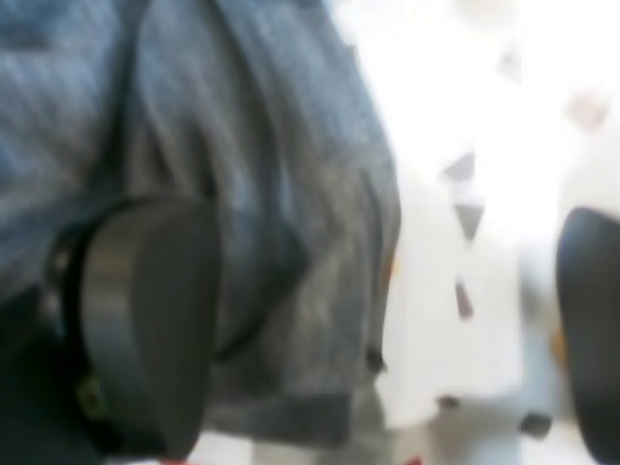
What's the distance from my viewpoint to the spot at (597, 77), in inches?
4.1 inches
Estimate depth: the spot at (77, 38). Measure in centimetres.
12.4 centimetres
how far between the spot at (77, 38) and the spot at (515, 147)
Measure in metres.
0.085 metres
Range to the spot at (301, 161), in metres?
0.109 metres
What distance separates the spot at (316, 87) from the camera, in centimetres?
11.4 centimetres
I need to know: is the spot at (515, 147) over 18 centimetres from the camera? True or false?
false
